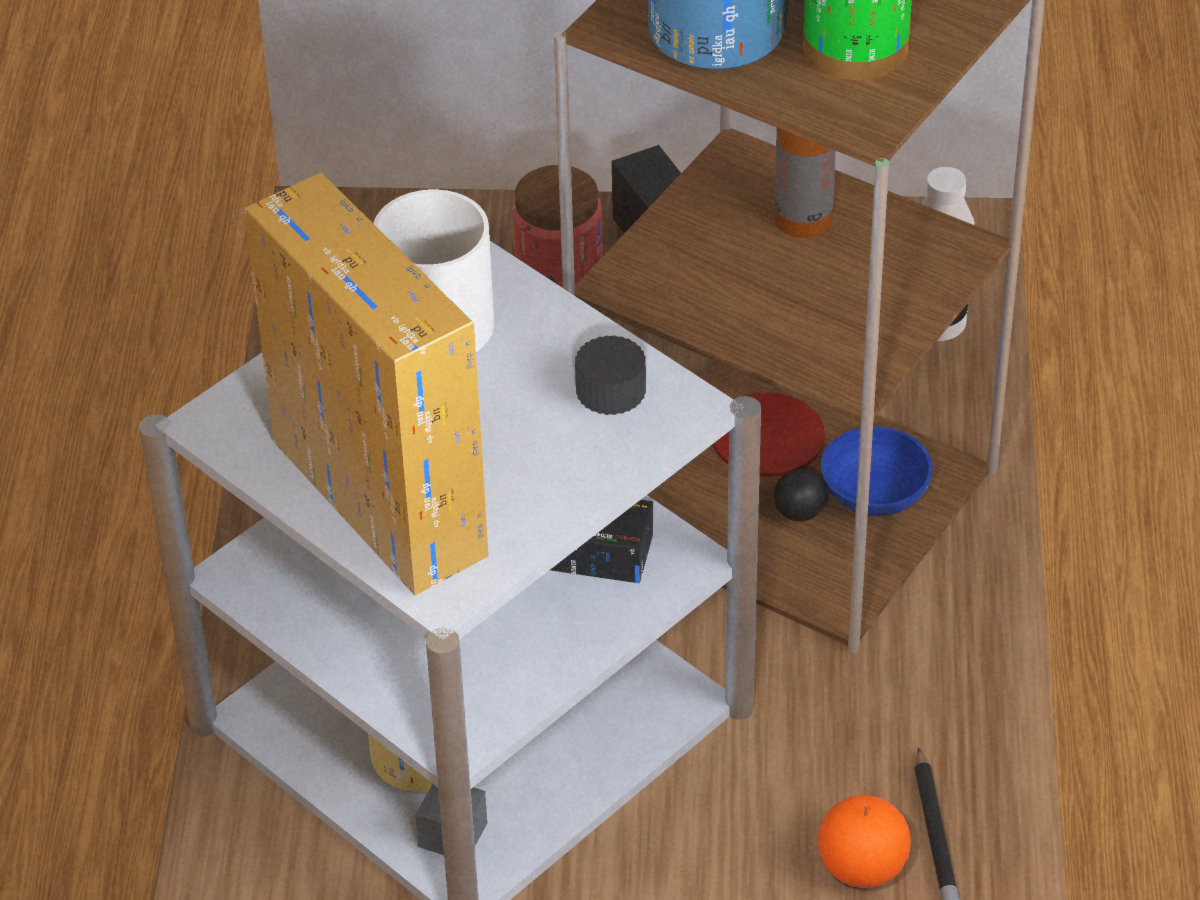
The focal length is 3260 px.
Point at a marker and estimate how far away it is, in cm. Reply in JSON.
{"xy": [935, 829], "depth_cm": 226.3}
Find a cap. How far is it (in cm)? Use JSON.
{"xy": [610, 375], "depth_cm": 211.9}
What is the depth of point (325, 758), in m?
2.318
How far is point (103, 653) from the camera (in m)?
3.393
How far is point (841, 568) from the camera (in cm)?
244.3
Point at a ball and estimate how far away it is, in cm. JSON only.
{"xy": [799, 495], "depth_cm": 244.8}
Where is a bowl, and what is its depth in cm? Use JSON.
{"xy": [889, 470], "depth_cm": 250.6}
